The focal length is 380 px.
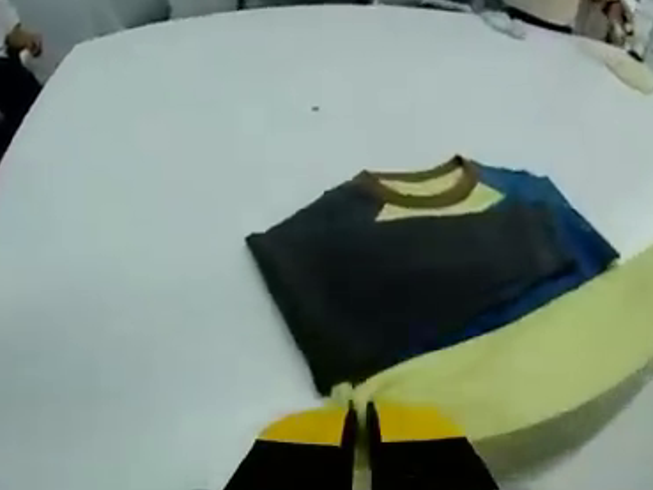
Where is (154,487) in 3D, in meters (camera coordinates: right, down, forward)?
(-0.115, 0.156, 0.188)

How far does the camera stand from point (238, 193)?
36.6 cm

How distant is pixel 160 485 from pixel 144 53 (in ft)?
2.440

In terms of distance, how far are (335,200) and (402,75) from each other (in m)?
0.354

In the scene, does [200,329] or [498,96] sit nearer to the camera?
[200,329]

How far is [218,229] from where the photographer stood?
334mm

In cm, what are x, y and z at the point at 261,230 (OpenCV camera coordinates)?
(-5.9, -1.3, 33.5)

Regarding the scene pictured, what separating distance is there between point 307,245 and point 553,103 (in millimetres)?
592

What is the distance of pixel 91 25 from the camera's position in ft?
5.251

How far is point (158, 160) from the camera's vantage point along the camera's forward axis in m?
0.398

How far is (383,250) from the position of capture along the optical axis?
12.36 inches

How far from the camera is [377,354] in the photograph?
0.248m

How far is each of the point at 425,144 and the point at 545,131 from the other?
0.788 ft

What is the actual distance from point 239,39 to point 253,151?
1.346ft

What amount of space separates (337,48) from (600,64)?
97.4 cm

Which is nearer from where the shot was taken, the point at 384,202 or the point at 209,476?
the point at 209,476

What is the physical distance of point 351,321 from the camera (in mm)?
265

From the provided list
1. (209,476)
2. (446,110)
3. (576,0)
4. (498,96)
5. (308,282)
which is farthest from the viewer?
(576,0)

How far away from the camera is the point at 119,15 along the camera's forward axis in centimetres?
130.9

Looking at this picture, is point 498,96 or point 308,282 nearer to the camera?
point 308,282

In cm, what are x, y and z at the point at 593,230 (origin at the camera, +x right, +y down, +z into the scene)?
(29.4, -1.4, 34.0)

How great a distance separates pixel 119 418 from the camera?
0.706 ft

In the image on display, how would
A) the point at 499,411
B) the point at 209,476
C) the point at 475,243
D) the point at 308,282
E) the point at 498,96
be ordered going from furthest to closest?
the point at 498,96 > the point at 475,243 > the point at 308,282 > the point at 209,476 > the point at 499,411
